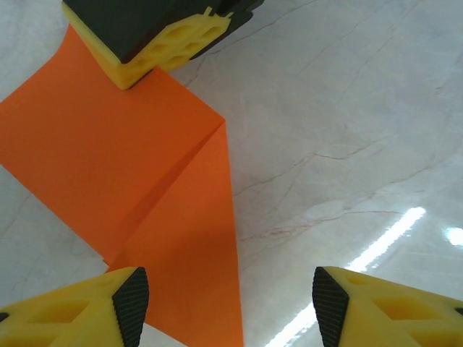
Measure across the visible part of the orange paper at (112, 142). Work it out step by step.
True span: about 15.9 cm
Edge pixels: (42, 66), (238, 278)
Apparent span = sqrt((238 - 42)^2 + (278 - 66)^2) = 289 px
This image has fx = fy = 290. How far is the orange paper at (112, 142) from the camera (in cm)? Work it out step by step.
Distance from the camera = focal length * true span / apparent span = 290 * 15.9 / 289 = 16.0 cm
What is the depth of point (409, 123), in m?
0.16
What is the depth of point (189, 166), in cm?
14.5
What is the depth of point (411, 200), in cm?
15.4
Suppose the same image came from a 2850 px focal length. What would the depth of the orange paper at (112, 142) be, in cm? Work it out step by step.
Distance from the camera = focal length * true span / apparent span = 2850 * 15.9 / 289 = 156.8 cm
